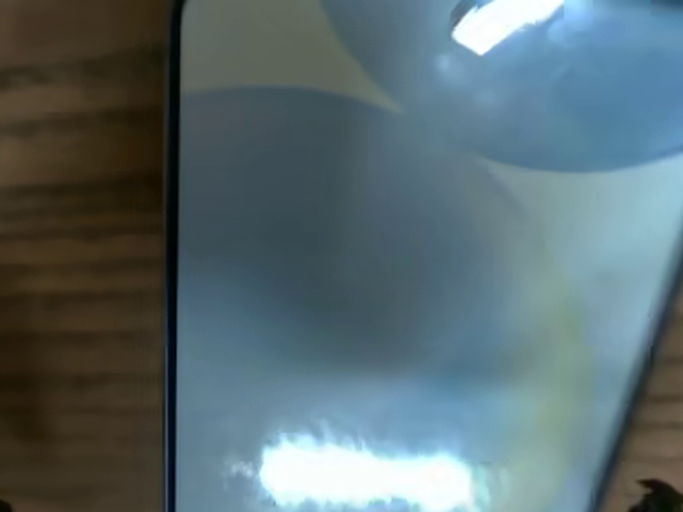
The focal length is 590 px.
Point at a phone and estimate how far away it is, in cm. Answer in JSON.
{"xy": [446, 155], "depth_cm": 8.7}
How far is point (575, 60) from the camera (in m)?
0.08
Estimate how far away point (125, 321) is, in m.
0.10
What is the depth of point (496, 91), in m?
0.08
